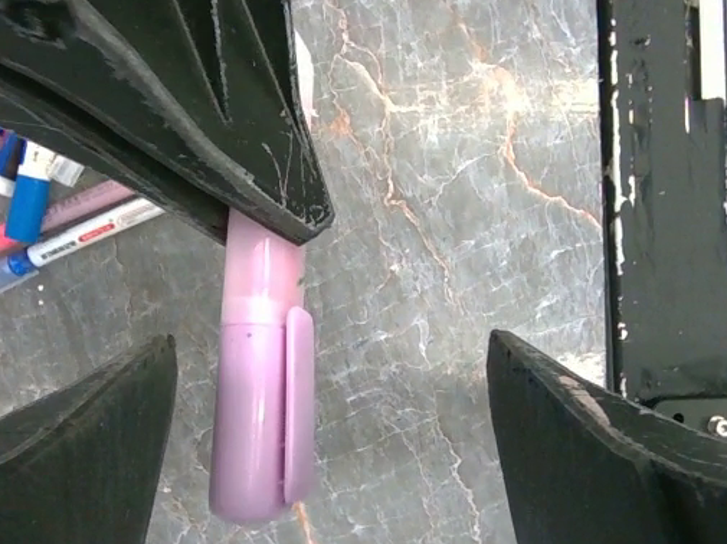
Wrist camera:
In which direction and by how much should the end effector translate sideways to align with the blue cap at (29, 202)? It's 14 cm left.
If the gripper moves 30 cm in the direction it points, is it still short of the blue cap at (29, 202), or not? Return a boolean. False
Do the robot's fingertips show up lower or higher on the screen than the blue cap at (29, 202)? In the camera image, the robot's fingertips appear lower than the blue cap at (29, 202).
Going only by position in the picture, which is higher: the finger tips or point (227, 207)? In the picture, point (227, 207) appears higher than the finger tips.
